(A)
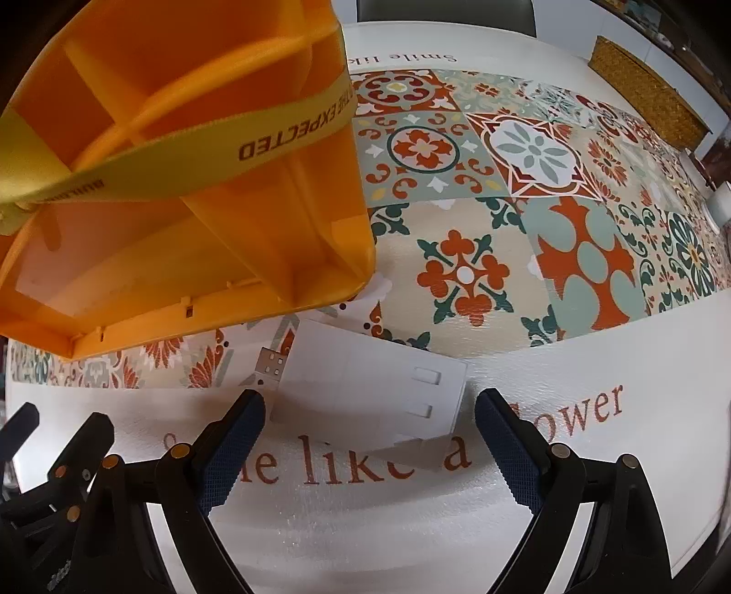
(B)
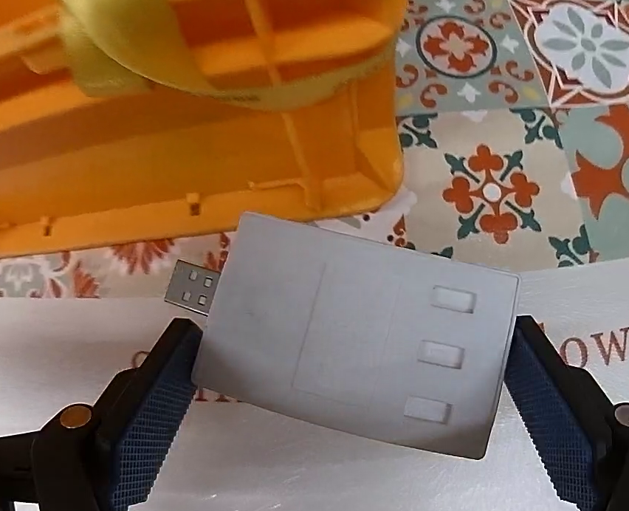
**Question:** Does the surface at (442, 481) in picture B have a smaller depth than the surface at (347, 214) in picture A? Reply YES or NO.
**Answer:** NO

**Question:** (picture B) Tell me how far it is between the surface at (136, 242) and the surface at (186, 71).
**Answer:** 5.5 inches

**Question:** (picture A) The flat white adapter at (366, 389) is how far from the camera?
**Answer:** 4.4 inches

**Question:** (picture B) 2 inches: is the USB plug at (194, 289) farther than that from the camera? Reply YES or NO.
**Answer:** YES

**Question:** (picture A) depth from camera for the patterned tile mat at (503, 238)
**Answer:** 5.6 inches

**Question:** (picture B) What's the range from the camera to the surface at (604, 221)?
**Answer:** 7.8 inches

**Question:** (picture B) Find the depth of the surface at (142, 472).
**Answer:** 3.2 inches

